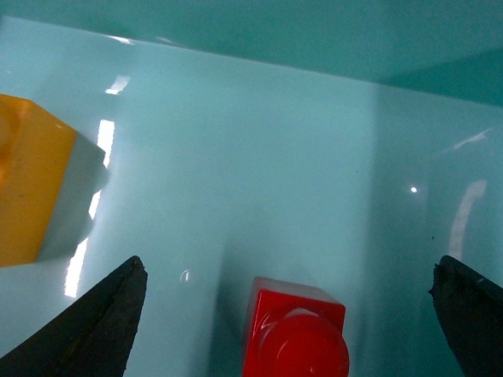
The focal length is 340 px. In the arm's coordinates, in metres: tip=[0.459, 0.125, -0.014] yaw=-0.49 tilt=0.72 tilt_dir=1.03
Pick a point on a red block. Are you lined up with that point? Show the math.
Red block: pixel (297, 334)
Going straight down, the gripper lands at: (270, 254)
Gap right in the picture ≈ 0.004 m
Gap up in the picture ≈ -0.022 m
Picture right, in the arm's axes = (cos(yaw), sin(yaw)) = (cos(-0.49), sin(-0.49)) = (0.882, -0.471)
Picture up, in the arm's axes = (-sin(yaw), cos(yaw)) = (0.471, 0.882)
Move = gap right × picture right + gap up × picture up = 0.004 × (0.882, -0.471) + (-0.022) × (0.471, 0.882) = (-0.007, -0.021) m
Goal = tip + move = (0.459, 0.125) + (-0.007, -0.021) = (0.452, 0.104) m
Length of the move = √((-0.007)² + (-0.021)²) = 0.022 m
Lined up (within 0.02 m)? 0.022 ≥ 0.02, so no
